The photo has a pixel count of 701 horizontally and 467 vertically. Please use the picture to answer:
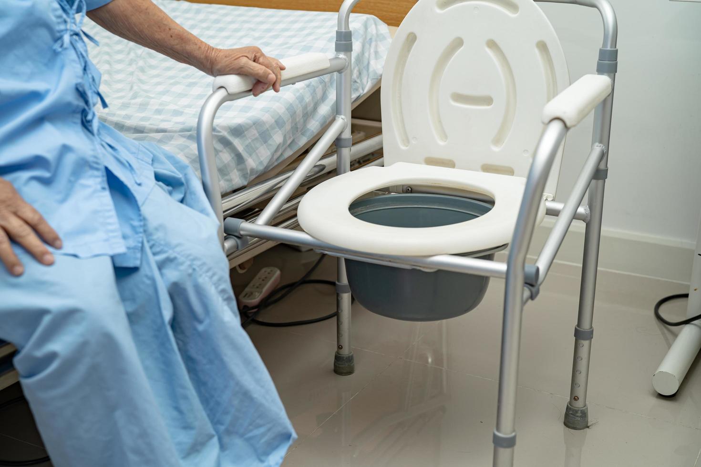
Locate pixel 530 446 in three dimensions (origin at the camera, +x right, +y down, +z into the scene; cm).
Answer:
(35, 41, 139)

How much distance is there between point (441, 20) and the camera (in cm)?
141

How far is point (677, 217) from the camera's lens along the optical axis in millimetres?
2012

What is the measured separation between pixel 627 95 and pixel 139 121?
1319 mm

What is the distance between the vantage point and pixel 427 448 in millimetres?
1391

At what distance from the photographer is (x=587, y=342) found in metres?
1.40

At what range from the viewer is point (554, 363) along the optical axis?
167 centimetres

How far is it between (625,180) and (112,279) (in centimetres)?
163

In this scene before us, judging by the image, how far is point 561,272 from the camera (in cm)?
214

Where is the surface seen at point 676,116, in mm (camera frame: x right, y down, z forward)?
(876, -315, 1936)

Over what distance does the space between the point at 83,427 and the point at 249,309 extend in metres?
1.10

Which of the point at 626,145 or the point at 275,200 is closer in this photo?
the point at 275,200

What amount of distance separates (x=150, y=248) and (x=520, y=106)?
2.59ft

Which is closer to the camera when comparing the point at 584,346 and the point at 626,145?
the point at 584,346

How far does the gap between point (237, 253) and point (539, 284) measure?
67 centimetres

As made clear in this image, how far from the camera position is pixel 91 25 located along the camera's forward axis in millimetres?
2035

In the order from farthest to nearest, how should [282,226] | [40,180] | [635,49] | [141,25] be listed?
[635,49] > [282,226] > [141,25] > [40,180]

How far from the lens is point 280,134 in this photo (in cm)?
142

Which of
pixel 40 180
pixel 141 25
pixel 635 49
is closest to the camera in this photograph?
pixel 40 180

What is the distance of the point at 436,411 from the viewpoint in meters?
1.50

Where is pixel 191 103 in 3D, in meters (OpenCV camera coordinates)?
(-0.33, -0.27, 1.50)

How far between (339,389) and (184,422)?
71cm

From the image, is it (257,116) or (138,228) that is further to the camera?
(257,116)
